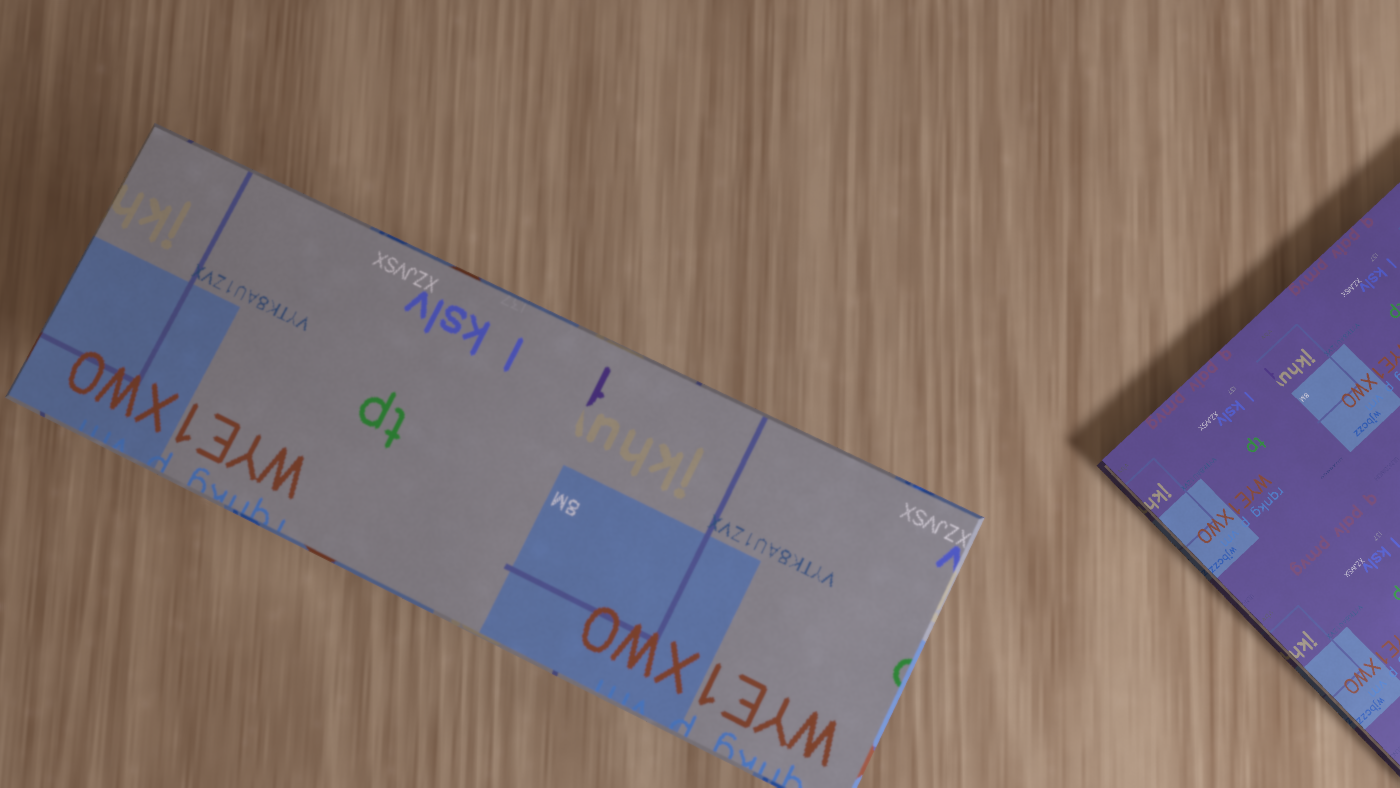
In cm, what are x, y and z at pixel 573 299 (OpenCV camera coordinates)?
(-4.5, -3.3, 68.0)

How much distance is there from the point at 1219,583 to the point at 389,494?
1.202 feet

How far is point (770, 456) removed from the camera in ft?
1.188

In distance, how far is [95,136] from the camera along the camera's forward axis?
704 millimetres

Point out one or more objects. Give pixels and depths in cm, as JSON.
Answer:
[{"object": "box", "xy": [499, 465], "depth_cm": 36.6}]

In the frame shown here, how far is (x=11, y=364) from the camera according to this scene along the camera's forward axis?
69.2 cm

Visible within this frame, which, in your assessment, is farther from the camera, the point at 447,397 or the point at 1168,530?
the point at 1168,530

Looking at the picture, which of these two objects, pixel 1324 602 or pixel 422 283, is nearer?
pixel 422 283

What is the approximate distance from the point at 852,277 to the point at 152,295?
339 mm

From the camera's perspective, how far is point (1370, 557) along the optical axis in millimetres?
632

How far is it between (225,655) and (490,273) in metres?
0.162

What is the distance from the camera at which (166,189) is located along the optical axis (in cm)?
38.0

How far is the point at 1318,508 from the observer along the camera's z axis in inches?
25.01

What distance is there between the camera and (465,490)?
365 mm

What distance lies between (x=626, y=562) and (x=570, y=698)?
307mm

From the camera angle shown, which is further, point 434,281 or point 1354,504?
point 1354,504

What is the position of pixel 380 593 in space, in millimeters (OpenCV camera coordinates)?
(-111, 69, 668)

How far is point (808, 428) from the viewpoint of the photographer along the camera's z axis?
0.667m
